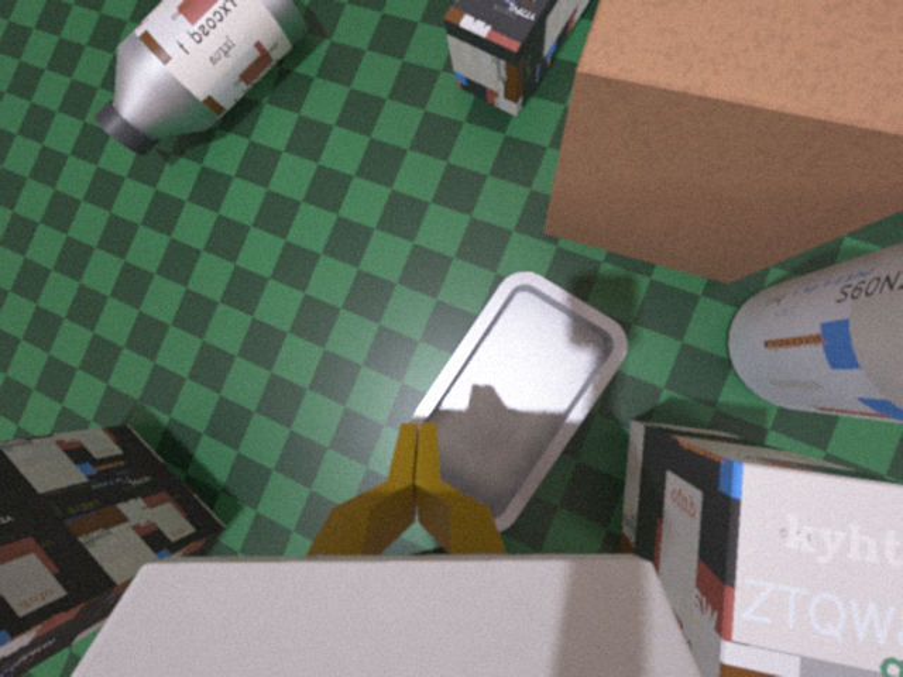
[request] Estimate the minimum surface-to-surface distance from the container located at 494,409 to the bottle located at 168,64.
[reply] 20.9cm
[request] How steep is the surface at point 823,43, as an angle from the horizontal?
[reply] 0°
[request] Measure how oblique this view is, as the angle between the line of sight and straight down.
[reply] 10°
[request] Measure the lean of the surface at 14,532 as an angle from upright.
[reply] 0°
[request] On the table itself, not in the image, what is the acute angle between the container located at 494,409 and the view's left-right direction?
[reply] 56°
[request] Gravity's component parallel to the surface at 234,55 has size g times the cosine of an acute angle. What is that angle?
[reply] 15°
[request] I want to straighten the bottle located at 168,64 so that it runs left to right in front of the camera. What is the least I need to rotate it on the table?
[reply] 41°
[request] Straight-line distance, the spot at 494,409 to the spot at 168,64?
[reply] 27.2cm
